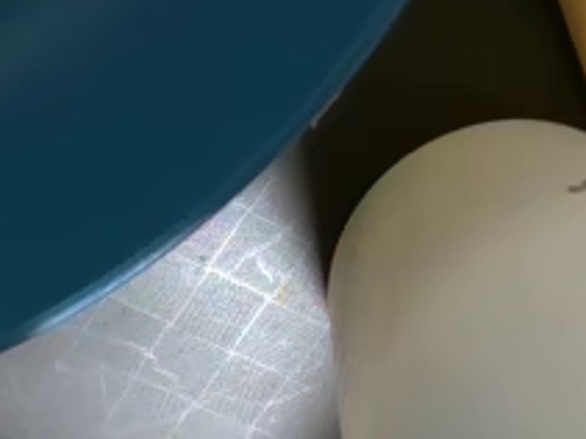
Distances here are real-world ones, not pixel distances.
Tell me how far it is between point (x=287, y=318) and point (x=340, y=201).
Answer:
2.4 cm
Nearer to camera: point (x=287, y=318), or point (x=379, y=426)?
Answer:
Point (x=379, y=426)
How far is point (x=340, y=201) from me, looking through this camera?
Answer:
15.3 cm
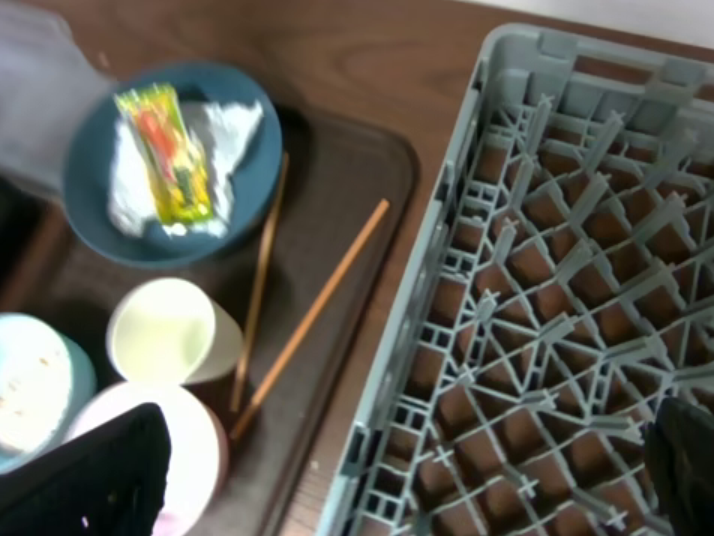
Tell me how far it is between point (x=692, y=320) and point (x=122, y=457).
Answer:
41.7 cm
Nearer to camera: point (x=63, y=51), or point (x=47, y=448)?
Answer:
Point (x=47, y=448)
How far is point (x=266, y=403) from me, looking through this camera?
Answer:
41.7 cm
